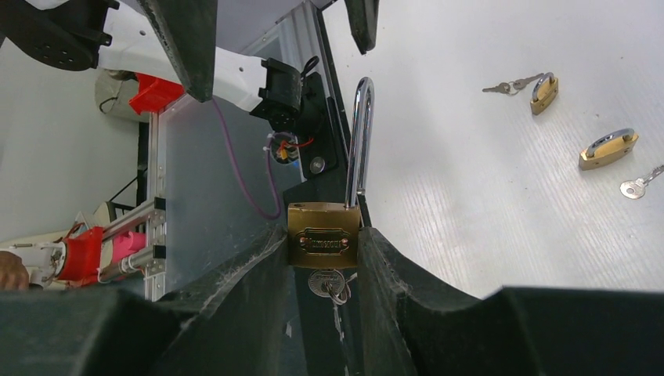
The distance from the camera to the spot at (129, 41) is 38.3 cm.
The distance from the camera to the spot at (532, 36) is 43.1 cm.
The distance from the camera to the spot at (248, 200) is 66.6 cm.
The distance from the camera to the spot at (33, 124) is 209.0 cm.
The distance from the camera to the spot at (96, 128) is 240.4 cm.
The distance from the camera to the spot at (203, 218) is 73.8 cm.
